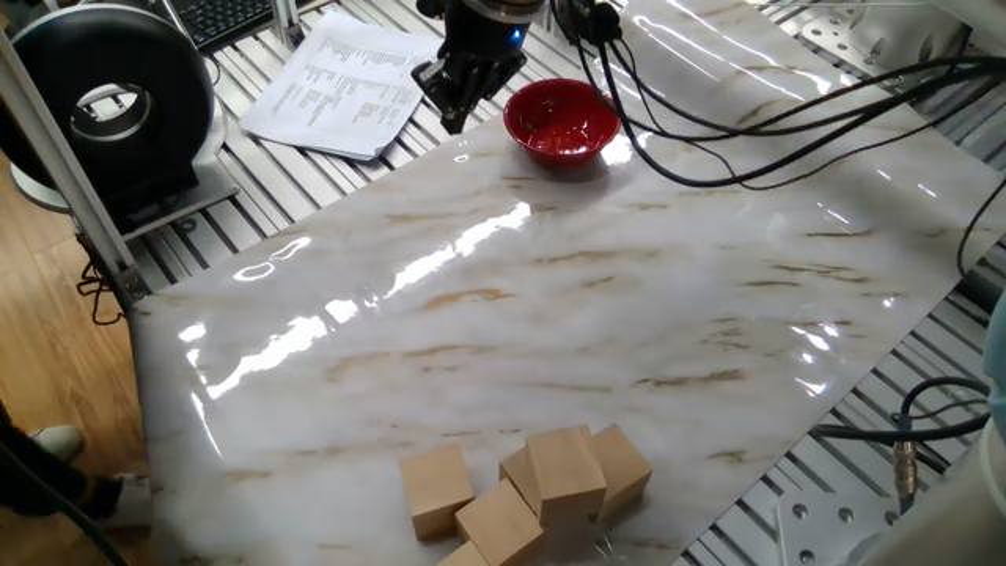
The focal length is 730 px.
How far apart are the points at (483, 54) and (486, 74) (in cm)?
5.6
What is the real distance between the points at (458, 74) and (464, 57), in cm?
2.1
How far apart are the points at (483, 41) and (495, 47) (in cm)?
1.3
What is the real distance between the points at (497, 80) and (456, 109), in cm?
5.0
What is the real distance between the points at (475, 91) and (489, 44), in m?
0.090
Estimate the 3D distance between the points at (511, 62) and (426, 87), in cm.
10.2
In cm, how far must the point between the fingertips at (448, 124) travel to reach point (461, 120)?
2.1
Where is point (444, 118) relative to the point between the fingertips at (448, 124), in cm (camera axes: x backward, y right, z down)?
2.2, -0.3, -0.2
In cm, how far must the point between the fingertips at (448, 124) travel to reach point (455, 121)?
2.2
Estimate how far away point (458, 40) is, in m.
0.636
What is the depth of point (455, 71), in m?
0.670
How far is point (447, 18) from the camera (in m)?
0.637
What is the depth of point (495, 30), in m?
0.618
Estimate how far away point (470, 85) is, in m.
0.693
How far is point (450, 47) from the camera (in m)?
0.647
